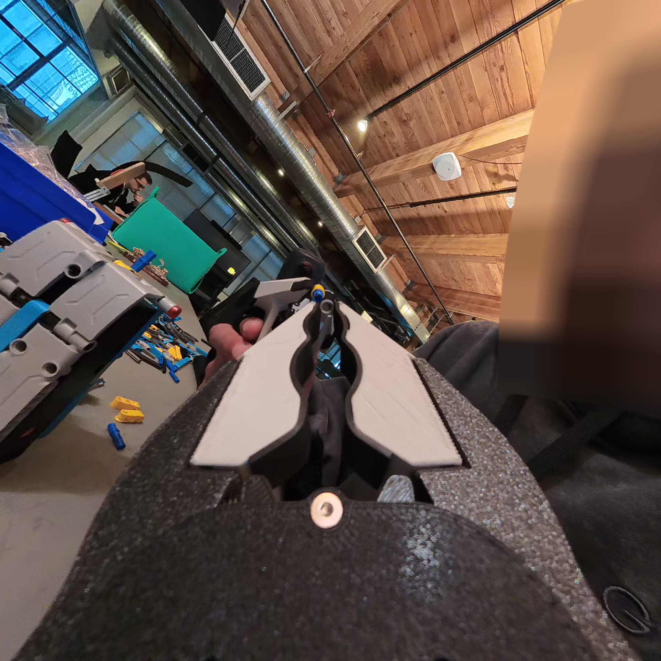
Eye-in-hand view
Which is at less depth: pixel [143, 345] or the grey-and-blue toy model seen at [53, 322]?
grey-and-blue toy model seen at [53, 322]
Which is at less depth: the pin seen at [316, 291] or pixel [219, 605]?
pixel [219, 605]
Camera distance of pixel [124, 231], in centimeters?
124.1
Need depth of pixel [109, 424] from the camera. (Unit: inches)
8.3
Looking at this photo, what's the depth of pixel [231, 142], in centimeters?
478.3
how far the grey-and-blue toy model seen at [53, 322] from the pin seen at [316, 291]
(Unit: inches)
5.0
